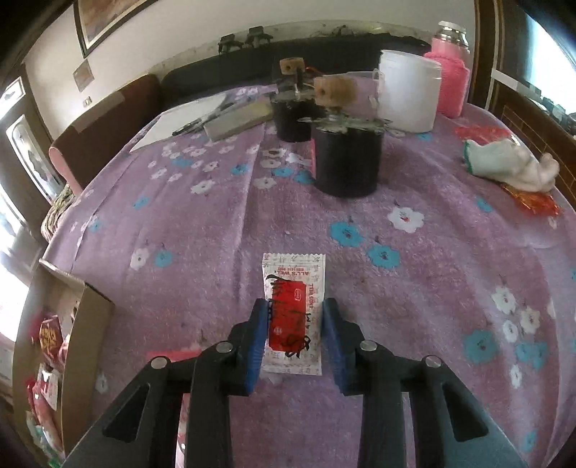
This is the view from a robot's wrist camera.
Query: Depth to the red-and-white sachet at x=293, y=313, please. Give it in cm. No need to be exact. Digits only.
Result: 12
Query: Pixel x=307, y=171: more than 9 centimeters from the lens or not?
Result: yes
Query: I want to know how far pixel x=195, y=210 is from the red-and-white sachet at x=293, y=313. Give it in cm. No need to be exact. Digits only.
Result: 14
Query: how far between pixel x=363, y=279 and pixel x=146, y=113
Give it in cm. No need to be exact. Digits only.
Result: 172
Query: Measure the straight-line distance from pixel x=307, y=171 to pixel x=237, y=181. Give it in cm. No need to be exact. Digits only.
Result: 7
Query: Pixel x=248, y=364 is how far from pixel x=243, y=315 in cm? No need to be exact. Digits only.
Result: 6
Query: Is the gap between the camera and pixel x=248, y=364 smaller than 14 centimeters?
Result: yes
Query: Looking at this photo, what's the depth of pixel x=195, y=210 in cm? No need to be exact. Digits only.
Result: 19
